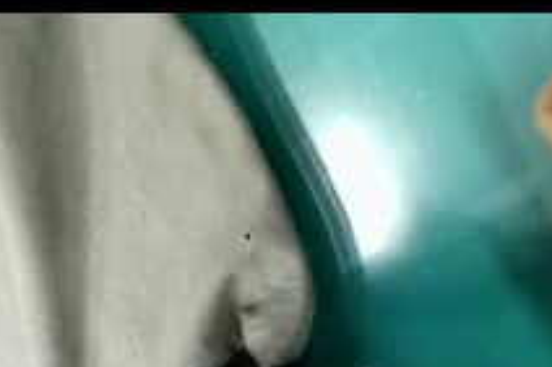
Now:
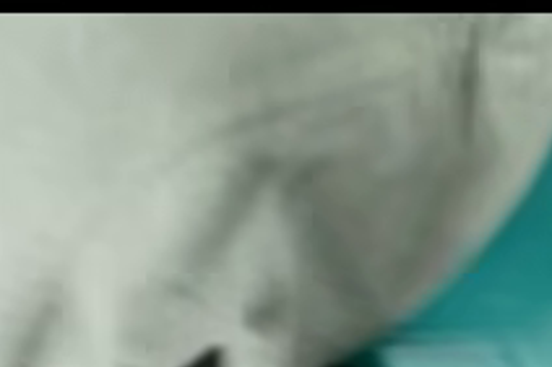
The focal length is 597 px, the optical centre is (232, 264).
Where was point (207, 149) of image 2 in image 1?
out of view
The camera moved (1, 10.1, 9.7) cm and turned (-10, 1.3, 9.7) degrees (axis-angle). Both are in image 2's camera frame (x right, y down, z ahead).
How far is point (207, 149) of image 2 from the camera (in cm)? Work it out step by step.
In image 1: out of view, so can't triangulate
Estimated depth ≈ 15.9 cm
